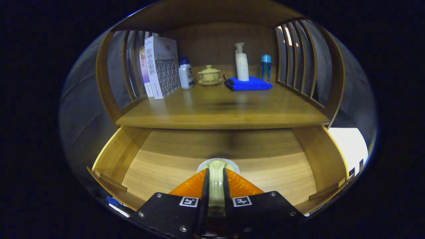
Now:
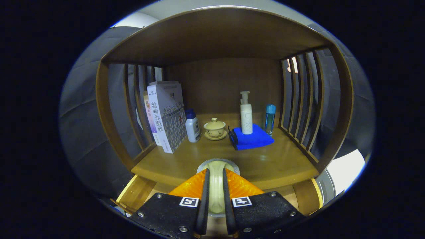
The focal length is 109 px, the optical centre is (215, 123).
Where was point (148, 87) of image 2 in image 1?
[146, 39]
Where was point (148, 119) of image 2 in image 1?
[141, 71]
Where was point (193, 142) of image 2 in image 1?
[186, 88]
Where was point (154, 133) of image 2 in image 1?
[146, 83]
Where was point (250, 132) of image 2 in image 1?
[246, 79]
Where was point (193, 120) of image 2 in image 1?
[187, 66]
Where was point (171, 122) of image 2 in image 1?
[164, 68]
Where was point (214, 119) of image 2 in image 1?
[209, 66]
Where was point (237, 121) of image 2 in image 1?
[233, 72]
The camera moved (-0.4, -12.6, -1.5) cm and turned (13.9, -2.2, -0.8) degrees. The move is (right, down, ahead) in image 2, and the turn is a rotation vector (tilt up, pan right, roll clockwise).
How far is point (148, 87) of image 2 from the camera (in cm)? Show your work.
Match in image 1: (146, 39)
Lens distortion: too large to triangulate
Estimated depth ≈ 25.0 cm
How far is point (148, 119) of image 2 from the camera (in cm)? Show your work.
Match in image 1: (141, 71)
Lens distortion: too large to triangulate
Estimated depth ≈ 34.2 cm
